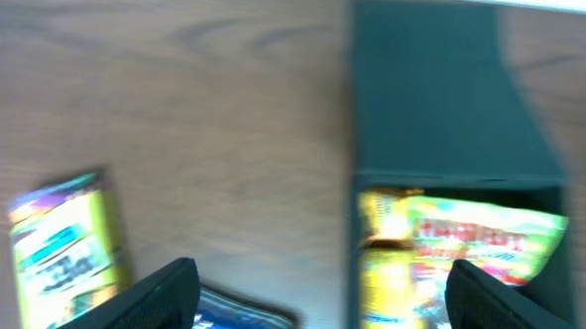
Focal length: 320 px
> My fingers vs the multicoloured packet at <69, 257>: how far apart, left to right, in metres?
Estimate: 0.240 m left.
